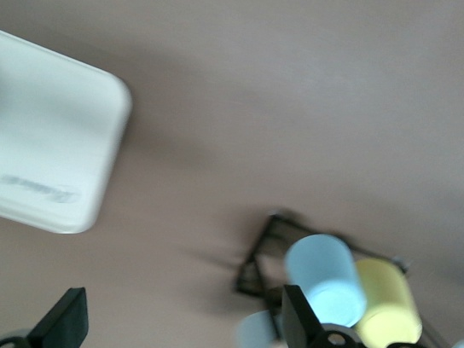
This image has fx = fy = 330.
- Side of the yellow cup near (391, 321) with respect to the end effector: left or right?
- Right.
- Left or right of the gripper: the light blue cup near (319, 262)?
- Right.
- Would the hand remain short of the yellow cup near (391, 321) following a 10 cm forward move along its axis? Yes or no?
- Yes.
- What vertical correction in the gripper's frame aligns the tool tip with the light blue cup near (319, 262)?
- Down by 5.3 cm.
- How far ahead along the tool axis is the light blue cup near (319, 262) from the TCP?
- Approximately 17.8 cm.
